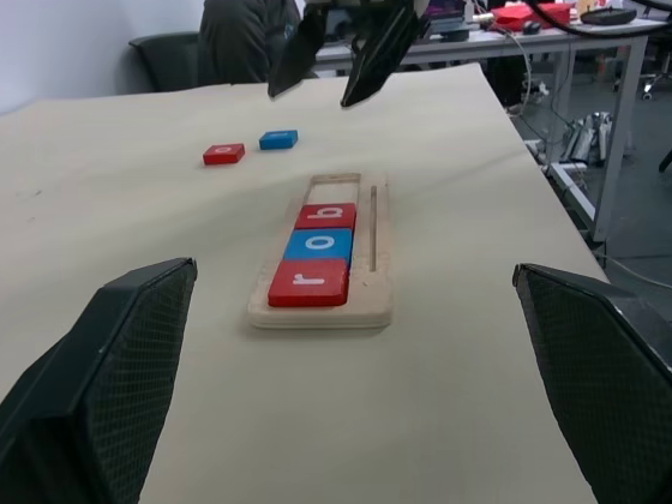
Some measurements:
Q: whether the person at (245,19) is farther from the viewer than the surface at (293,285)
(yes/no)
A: Yes.
